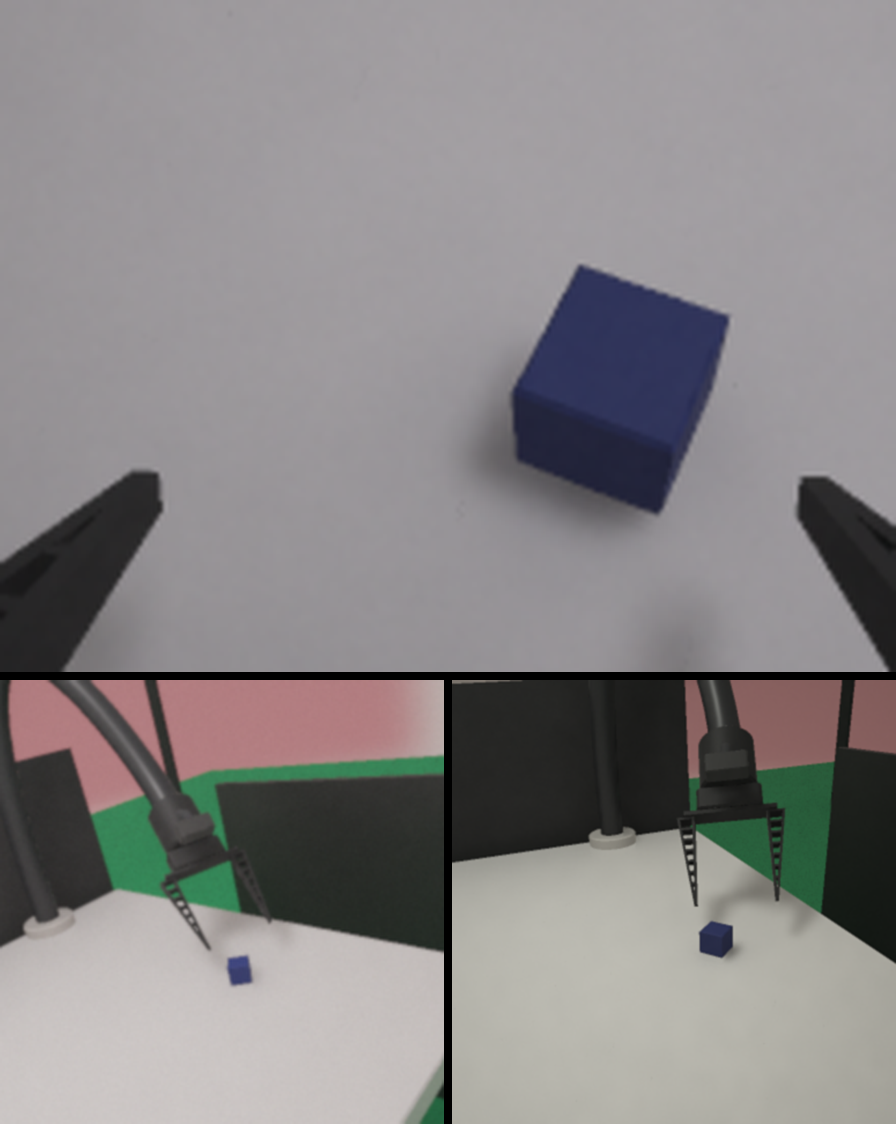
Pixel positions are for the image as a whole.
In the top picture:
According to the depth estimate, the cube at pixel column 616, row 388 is 161 mm from the camera.
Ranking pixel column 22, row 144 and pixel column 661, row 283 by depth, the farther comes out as pixel column 22, row 144.
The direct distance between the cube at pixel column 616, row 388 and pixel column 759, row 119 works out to 95 mm.
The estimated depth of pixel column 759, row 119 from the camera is 224 mm.
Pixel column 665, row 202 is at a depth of 214 mm.
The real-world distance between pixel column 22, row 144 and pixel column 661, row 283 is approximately 157 mm.
